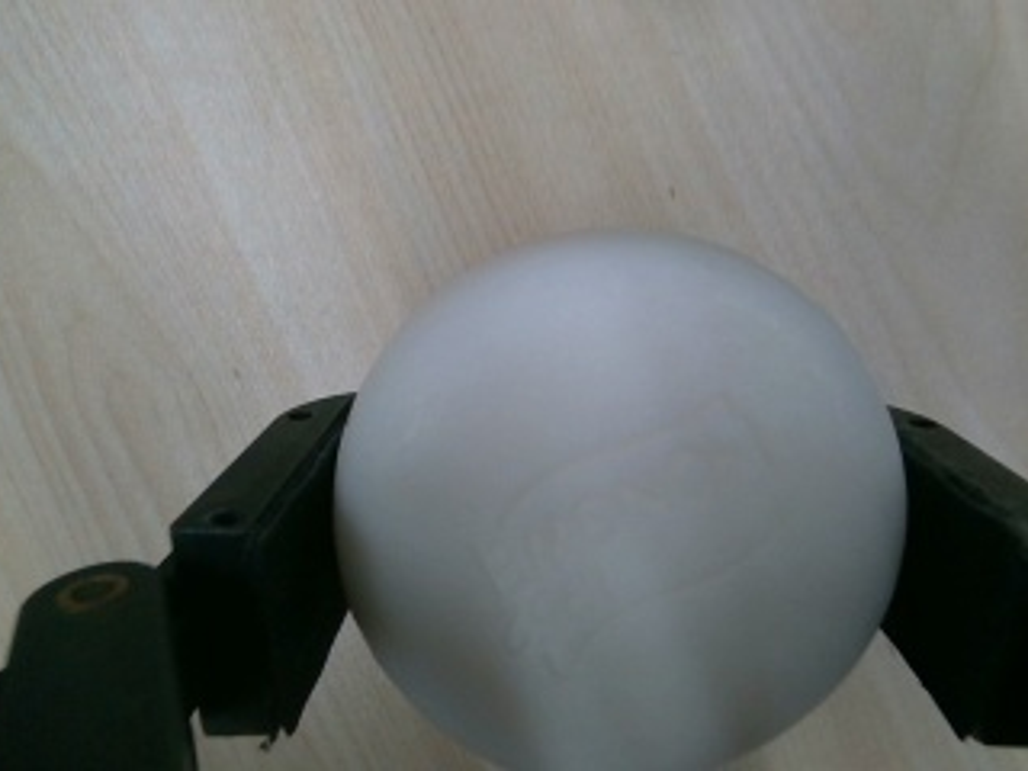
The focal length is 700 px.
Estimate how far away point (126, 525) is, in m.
0.146
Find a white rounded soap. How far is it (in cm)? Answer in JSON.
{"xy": [621, 473], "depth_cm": 6.8}
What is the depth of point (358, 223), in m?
0.139
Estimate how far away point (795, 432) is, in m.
0.070
